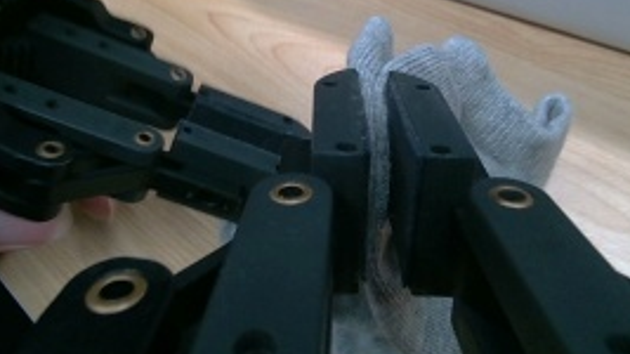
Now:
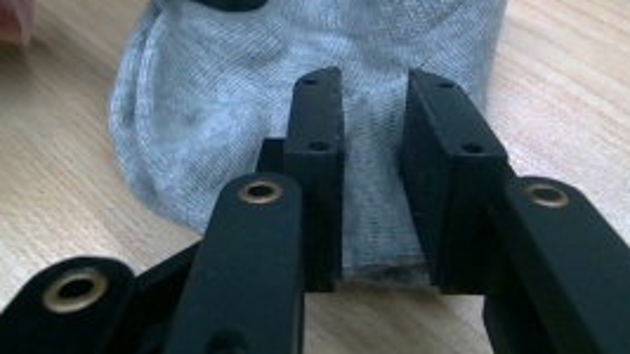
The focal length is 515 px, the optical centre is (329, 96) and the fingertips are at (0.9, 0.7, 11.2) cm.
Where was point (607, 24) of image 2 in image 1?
[560, 159]
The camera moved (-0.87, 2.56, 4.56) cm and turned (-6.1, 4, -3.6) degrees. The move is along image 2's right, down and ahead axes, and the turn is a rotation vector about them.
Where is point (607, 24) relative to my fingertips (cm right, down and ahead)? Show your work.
Match in image 1: (560, 159)
Lens distortion: small
Corrected for the turn = (560, 159) rotated by (6.1, -4, 3.6) degrees = (514, 116)
Shift in x = 514 − 607 = -93 px
Pixels from centre = 514 − 329 = 185 px
Depth = (focal length × move right − pixels from centre × move ahead) ÷ shift = (515 × (-0.87) − 185 × 4.56) ÷ (-93) = (-448.05 − 843.6) ÷ (-93) = -1291.65 ÷ (-93) = 13.9 cm
Right of the camera = (x − centre x) × depth ÷ focal length = (607 − 329) × 13.9 ÷ 515 = 7.5 cm
Down from the camera = (y − centre y) × depth ÷ focal length = (24 − 96) × 13.9 ÷ 515 = -1.9 cm
Offset = (right, down, depth) − fingertips = (7.5, -1.9, 13.9) − (0.9, 0.7, 11.2) = (6.6, -2.6, 2.7) cm
Would closing now pinch that exact spot? no
